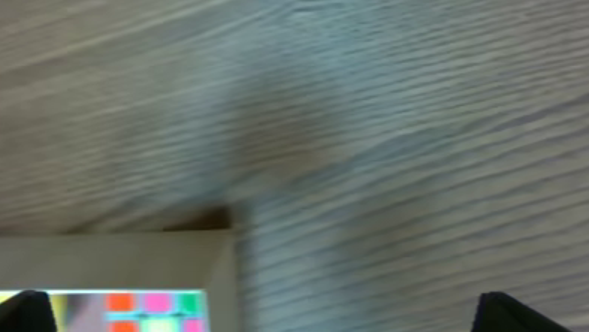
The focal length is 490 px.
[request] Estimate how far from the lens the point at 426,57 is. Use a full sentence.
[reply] Looking through the camera, the point at 426,57 is about 27.6 centimeters away.
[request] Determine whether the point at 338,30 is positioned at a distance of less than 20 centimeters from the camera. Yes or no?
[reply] No
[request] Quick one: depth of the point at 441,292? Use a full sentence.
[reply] The distance between the camera and the point at 441,292 comes out to 29.4 centimeters.
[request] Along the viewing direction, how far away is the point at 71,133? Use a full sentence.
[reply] The estimated depth of the point at 71,133 from the camera is 28.5 centimeters.
